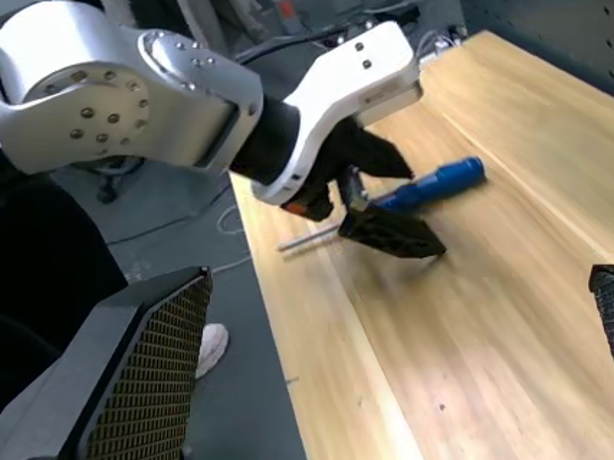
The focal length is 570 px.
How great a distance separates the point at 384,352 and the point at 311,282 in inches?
3.53

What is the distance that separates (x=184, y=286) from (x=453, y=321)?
10.20 inches

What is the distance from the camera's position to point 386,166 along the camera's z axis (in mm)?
351

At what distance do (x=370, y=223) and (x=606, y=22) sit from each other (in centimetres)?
27.0

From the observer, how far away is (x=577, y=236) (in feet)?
1.083

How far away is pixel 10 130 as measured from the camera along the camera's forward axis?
0.783ft

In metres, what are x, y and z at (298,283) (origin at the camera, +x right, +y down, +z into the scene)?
(-0.005, 0.038, 0.403)

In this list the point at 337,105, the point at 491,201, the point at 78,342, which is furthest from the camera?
the point at 491,201

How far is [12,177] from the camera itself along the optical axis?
0.866 ft

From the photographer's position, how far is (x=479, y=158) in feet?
1.315

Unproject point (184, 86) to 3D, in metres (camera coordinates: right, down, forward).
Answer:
(-0.057, -0.068, 0.271)

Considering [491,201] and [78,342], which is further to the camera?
[491,201]

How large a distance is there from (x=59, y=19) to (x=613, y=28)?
1.285 ft

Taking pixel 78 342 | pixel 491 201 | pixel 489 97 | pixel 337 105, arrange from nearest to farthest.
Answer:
pixel 78 342, pixel 337 105, pixel 491 201, pixel 489 97

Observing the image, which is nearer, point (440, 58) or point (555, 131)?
point (555, 131)

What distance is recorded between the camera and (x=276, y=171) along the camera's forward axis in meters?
0.324

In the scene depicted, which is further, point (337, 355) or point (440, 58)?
point (440, 58)

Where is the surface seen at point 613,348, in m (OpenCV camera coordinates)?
(0.053, 0.021, 0.094)

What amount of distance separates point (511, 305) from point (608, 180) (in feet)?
0.380

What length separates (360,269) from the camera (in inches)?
15.30

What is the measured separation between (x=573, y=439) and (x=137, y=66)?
25.7cm

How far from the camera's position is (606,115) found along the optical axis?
15.45 inches

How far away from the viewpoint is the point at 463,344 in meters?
0.309
